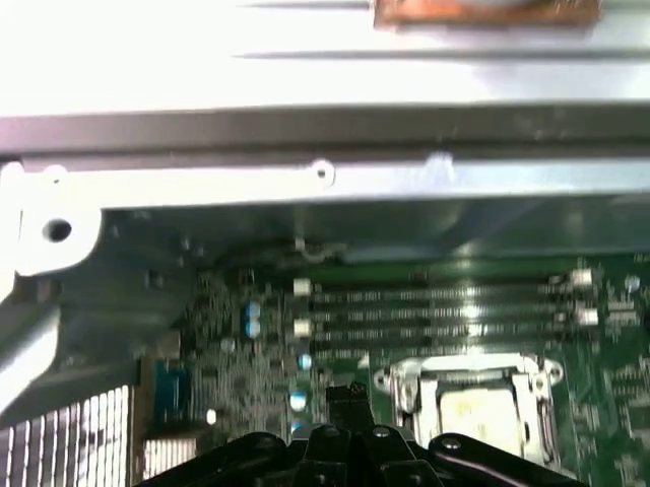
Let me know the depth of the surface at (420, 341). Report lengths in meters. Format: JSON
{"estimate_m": 0.217}
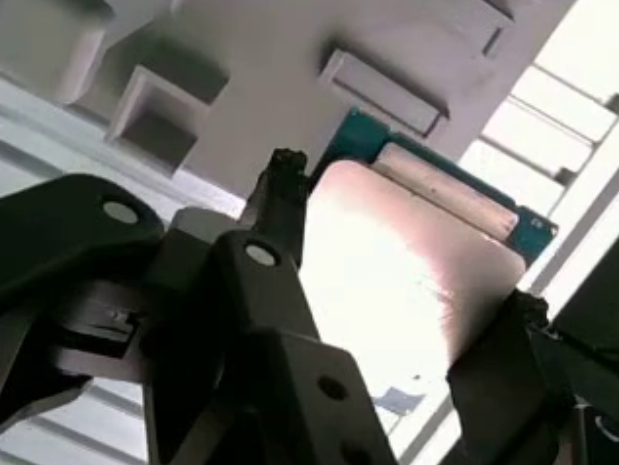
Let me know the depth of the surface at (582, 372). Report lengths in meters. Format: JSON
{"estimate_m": 1.354}
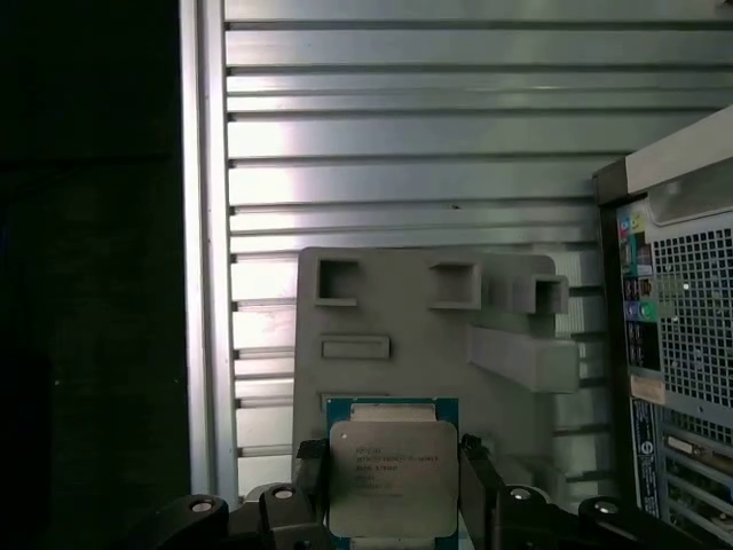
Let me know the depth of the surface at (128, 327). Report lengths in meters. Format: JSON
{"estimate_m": 1.182}
